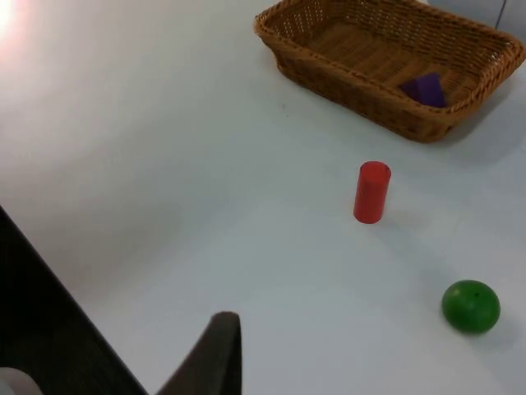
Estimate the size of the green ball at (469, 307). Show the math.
True size ≈ 4.2 cm
Edges: (452, 325), (489, 288)
Size in the image = √((489 - 452)² + (325 - 288)²) = 52 px
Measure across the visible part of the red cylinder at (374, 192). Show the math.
True size ≈ 2.7 cm
Edges: (357, 190), (385, 194)
Size in the image = √((385 - 357)² + (194 - 190)²) = 28 px
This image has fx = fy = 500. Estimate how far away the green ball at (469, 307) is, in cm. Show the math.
Distance = focal length · true size / size in the image = 500 · 4.2 / 52 = 40.4 cm
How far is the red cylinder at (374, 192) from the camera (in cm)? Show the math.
Distance = focal length · true size / size in the image = 500 · 2.7 / 28 = 48.2 cm
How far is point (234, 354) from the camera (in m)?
0.095
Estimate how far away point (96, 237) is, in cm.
50.3
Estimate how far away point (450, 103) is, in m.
0.625
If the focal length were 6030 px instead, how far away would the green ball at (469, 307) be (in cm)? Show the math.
Distance = focal length · true size / size in the image = 6030 · 4.2 / 52 = 487.0 cm
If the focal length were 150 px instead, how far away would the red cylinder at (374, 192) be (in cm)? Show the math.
Distance = focal length · true size / size in the image = 150 · 2.7 / 28 = 14.5 cm
